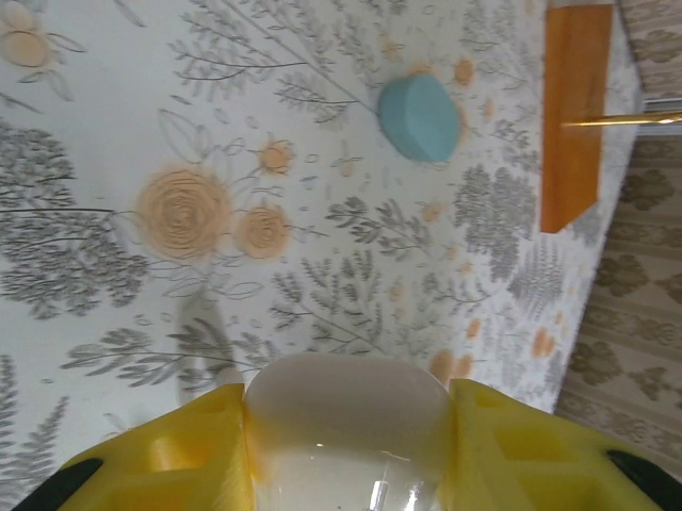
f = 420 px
(1) Locate the light blue disc and estimate the distance from the camera (centimeters).
Solution: x=419, y=116, 24.1 centimetres
